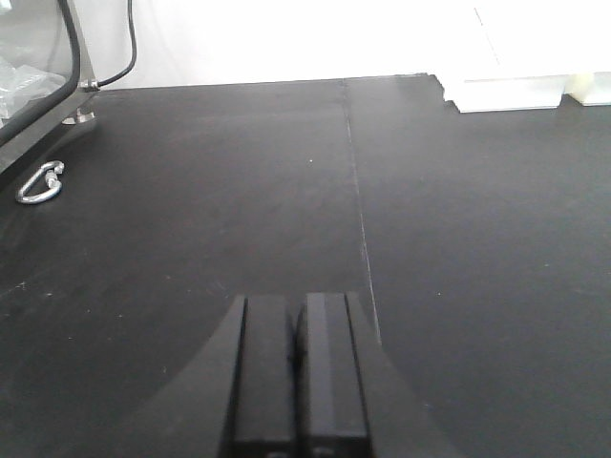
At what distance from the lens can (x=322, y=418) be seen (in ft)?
0.245

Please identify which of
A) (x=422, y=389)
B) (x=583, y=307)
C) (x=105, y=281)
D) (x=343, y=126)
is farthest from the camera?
(x=343, y=126)

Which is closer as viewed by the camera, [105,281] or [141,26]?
[105,281]

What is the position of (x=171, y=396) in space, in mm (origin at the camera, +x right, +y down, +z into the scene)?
(-20, 31, 78)

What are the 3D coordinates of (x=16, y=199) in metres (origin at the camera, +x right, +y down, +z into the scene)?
(-0.295, -0.009, 0.505)

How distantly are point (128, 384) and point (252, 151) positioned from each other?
1.131ft

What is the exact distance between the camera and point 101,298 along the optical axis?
36.0 cm

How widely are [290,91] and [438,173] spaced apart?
0.356m

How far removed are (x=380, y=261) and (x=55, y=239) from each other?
11.61 inches

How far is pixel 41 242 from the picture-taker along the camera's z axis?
0.434 meters

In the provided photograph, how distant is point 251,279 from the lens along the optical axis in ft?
1.213

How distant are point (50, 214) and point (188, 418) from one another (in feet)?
1.533

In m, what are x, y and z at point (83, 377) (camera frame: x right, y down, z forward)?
(-0.131, 0.106, 0.296)

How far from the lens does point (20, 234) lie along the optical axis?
448 millimetres

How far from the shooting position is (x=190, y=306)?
0.347 meters

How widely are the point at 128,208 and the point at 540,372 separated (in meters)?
0.383

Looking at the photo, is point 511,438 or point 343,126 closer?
point 511,438

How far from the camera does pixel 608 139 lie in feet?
1.765

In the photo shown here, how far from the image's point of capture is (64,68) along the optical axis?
68.5 centimetres

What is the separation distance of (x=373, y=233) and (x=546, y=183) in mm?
189

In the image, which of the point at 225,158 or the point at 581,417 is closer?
the point at 581,417

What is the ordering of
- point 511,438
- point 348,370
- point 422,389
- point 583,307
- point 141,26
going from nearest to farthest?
1. point 348,370
2. point 511,438
3. point 422,389
4. point 583,307
5. point 141,26

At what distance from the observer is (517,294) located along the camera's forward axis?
1.104ft
